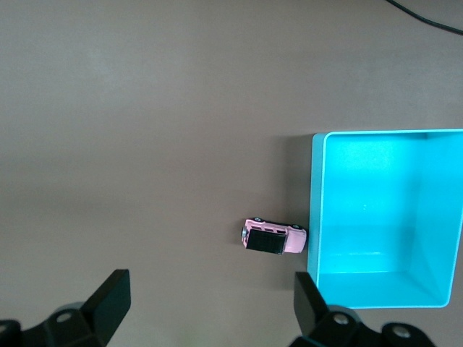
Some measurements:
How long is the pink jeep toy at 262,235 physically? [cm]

I'd guess 12.4 centimetres.

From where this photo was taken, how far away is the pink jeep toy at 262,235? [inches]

Somewhere near 21.0 inches.

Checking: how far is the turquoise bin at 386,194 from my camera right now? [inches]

It's 21.9 inches away.

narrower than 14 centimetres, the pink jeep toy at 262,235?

Yes

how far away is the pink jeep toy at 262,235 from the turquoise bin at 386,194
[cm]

Best guess: 26.2 centimetres.

